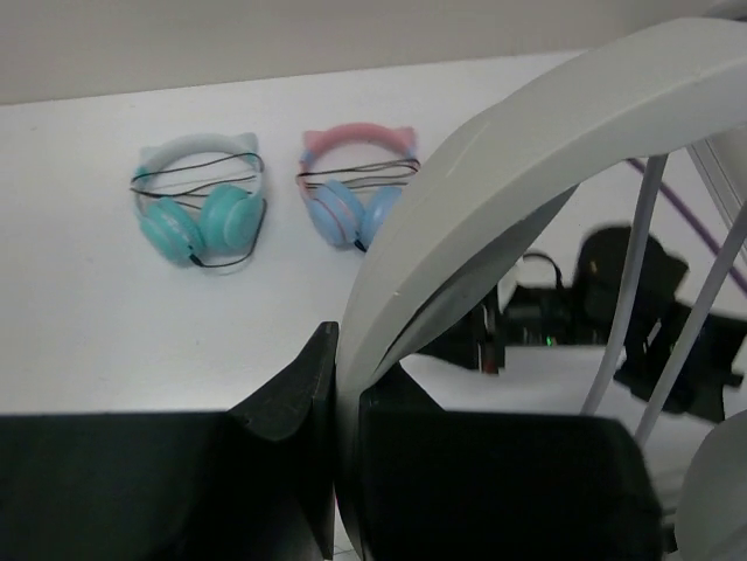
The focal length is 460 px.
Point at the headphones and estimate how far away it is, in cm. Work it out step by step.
Location: (227, 227)
Endpoints: (135, 205), (263, 197)
Span in the image = √((263 − 135)² + (205 − 197)²) = 128 px
Actual span ≈ 17.4 cm
Distance = focal length × actual span / span in the image = 460 × 17.4 / 128 = 62.5 cm
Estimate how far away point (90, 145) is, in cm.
68.2
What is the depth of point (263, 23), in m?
0.655
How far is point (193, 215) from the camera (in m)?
0.644
